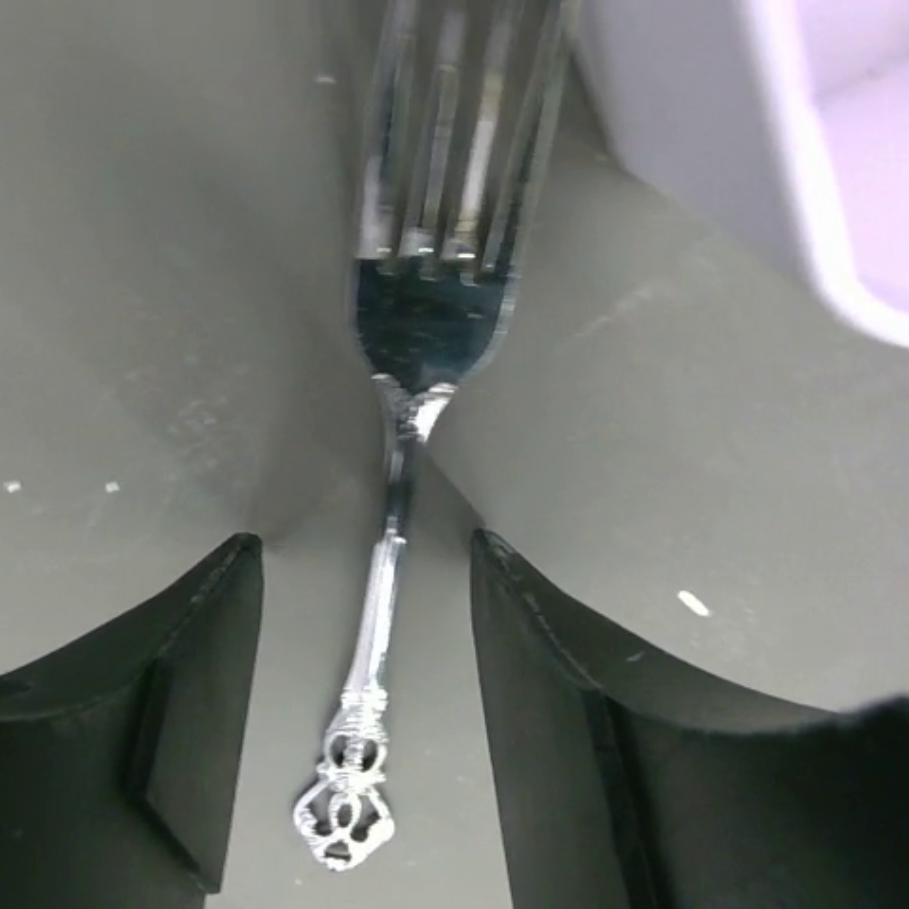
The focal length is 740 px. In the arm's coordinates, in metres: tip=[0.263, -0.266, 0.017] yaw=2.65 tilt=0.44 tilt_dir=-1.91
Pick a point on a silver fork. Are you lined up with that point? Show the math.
Silver fork: at (392, 514)
Spot straight below the gripper: (363, 548)
Error right in the picture ≈ 0.006 m
Error up in the picture ≈ 0.009 m
Picture right, in the arm's axes = (cos(yaw), sin(yaw)) = (cos(2.65), sin(2.65)) = (-0.882, 0.472)
Picture up, in the arm's axes = (-sin(yaw), cos(yaw)) = (-0.472, -0.882)
Move = error right * picture right + error up * picture up = 0.006 * (-0.882, 0.472) + 0.009 * (-0.472, -0.882) = (-0.010, -0.005) m
New position = tip + move = (0.263, -0.266) + (-0.010, -0.005) = (0.253, -0.271) m
Length of the move = sqrt((-0.010)^2 + (-0.005)^2) = 0.011 m
Lined up (within 0.02 m)? 0.011 < 0.02, so yes
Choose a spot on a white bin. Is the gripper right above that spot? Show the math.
White bin: at (858, 173)
Spot straight below the gripper: (363, 548)
Error right in the picture ≈ 0.074 m
Error up in the picture ≈ 0.071 m
Picture right, in the arm's axes = (cos(yaw), sin(yaw)) = (cos(2.65), sin(2.65)) = (-0.882, 0.472)
Picture up, in the arm's axes = (-sin(yaw), cos(yaw)) = (-0.472, -0.882)
Move = error right * picture right + error up * picture up = 0.074 * (-0.882, 0.472) + 0.071 * (-0.472, -0.882) = (-0.099, -0.028) m
New position = tip + move = (0.263, -0.266) + (-0.099, -0.028) = (0.164, -0.294) m
Length of the move = sqrt((-0.099)^2 + (-0.028)^2) = 0.103 m
Lined up (within 0.02 m)? 0.103 >= 0.02, so no
